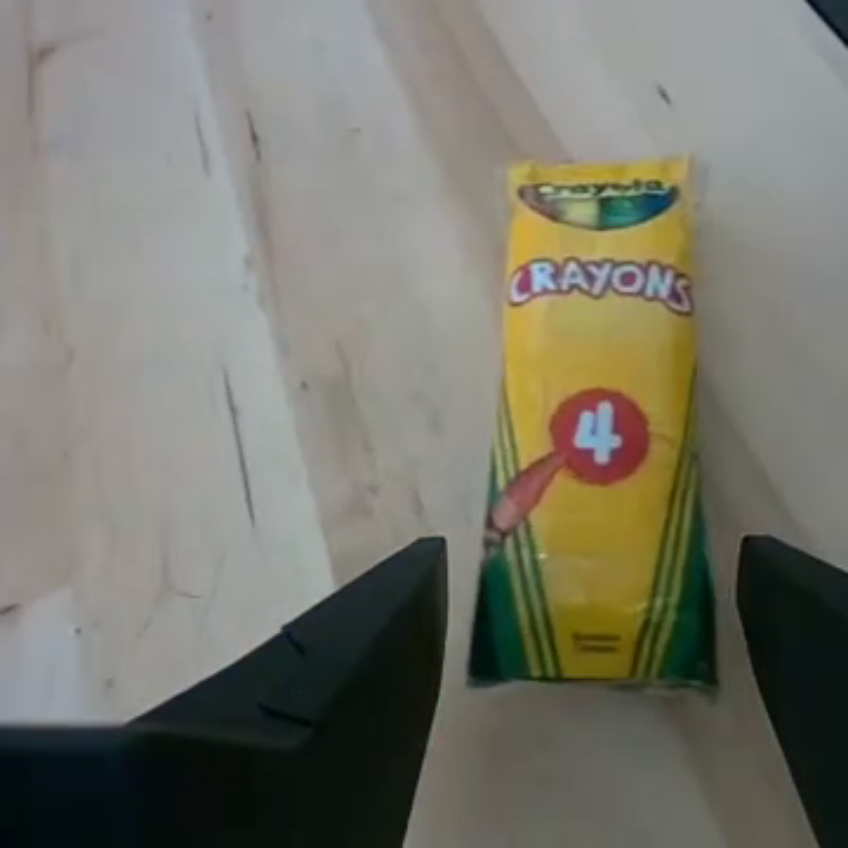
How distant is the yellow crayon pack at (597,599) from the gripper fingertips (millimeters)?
I'd put it at 13 millimeters.
